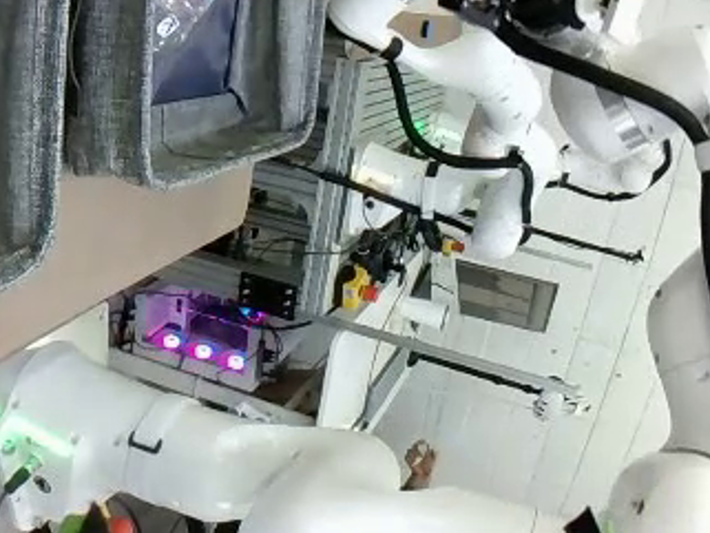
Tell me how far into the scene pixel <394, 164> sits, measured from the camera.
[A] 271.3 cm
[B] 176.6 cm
B
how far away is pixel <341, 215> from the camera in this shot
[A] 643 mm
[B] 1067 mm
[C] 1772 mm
C
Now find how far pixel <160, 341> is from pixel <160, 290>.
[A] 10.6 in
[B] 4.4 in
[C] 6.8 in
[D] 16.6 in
C
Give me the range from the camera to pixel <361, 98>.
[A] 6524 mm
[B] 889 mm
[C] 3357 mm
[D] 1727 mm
D
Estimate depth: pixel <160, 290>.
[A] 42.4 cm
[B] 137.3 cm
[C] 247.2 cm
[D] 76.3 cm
C
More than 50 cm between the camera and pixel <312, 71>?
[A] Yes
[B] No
A
